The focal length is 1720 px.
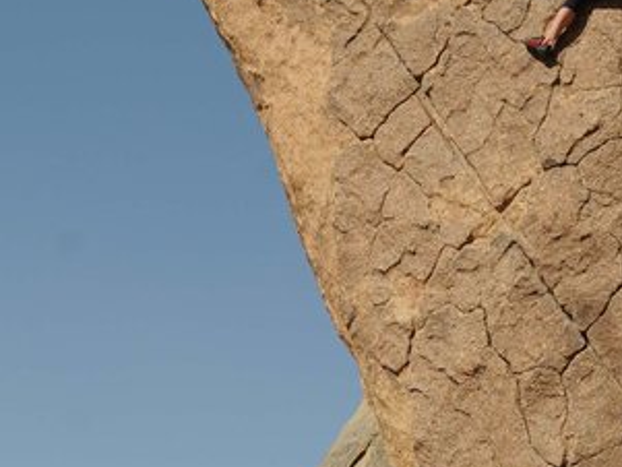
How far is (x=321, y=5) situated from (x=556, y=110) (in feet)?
3.83

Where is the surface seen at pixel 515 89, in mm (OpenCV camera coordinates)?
(794, -560, 6731)

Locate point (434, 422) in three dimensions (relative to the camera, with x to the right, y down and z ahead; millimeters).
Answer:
(484, 740, 6830)

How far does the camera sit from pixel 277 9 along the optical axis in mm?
7325

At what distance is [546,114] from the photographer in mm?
6649

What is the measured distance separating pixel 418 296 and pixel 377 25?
3.70 ft

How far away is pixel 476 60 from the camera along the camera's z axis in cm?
683

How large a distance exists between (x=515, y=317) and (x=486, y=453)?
1.78 feet

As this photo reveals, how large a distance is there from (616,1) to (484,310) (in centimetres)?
129

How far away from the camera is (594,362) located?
6514 millimetres

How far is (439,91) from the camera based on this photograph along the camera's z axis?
22.6 ft

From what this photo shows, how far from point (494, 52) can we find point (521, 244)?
2.53 feet

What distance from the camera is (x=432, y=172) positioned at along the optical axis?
22.6 feet

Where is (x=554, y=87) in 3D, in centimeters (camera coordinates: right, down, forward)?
(93, -56, 665)

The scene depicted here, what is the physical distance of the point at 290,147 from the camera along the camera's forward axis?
733cm

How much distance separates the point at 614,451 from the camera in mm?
6467

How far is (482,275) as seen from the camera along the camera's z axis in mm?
6725

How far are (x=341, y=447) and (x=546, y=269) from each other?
10.8ft
